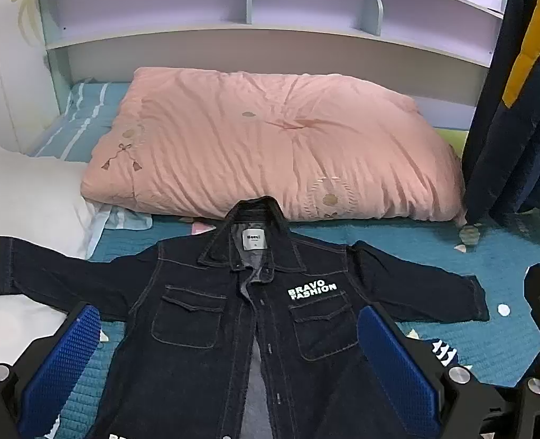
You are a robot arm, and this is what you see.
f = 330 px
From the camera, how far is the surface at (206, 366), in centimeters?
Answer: It's 50.7 centimeters away.
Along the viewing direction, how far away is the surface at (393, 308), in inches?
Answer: Approximately 24.2 inches.
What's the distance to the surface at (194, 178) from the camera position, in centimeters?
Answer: Roughly 68.9 centimeters from the viewpoint.
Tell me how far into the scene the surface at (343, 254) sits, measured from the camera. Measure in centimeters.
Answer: 72.2 centimeters or so.
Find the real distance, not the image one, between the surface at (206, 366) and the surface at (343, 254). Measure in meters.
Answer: About 0.385 meters.
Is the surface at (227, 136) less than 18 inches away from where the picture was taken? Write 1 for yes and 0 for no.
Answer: 0
